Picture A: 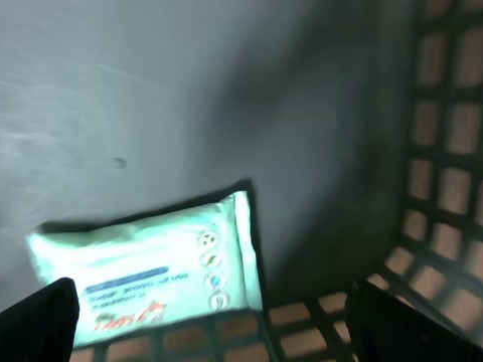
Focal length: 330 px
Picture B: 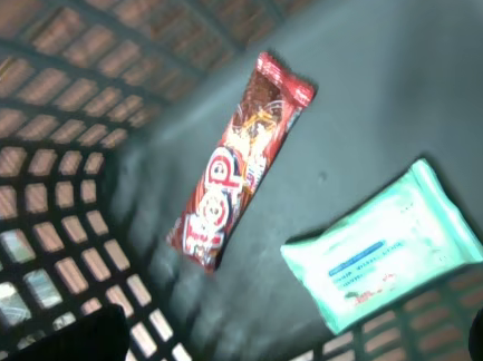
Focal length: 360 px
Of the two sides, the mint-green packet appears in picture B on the right.
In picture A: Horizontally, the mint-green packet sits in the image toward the left.
